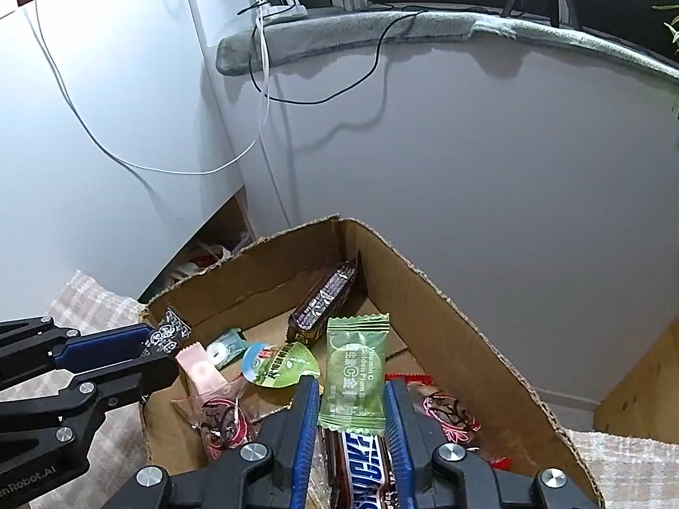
Question: Looking at the gripper camera image, is the green candy packet at (x=355, y=342) narrower than 4.5 centimeters? (Y/N)
Answer: Y.

Question: Against the cardboard box at (x=250, y=292), is the green candy packet at (x=355, y=342) farther from or nearer to the camera? Reply farther or closer.
Answer: Closer.

Question: What horizontal direction, left or right, takes the cardboard box at (x=250, y=292) to the green candy packet at (x=355, y=342) in this picture?
Answer: Right.

